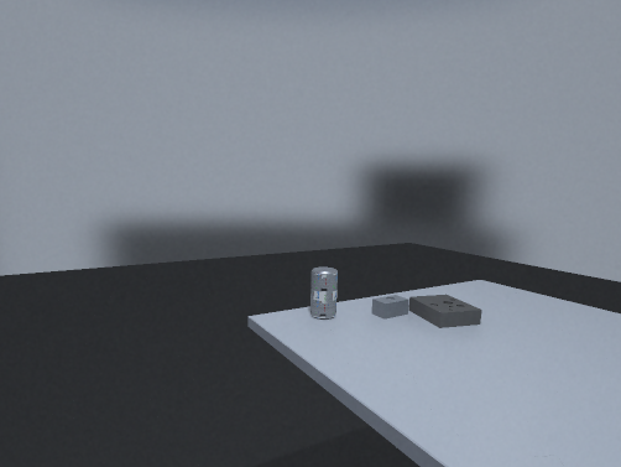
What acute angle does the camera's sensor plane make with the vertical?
7 deg

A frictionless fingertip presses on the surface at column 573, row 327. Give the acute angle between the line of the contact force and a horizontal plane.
90 deg

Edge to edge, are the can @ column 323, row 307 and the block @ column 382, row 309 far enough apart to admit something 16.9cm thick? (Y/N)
N

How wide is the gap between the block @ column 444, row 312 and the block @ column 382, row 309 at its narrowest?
2.0cm

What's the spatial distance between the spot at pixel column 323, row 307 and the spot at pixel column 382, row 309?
15.4cm

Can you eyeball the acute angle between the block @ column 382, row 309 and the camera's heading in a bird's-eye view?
56 deg

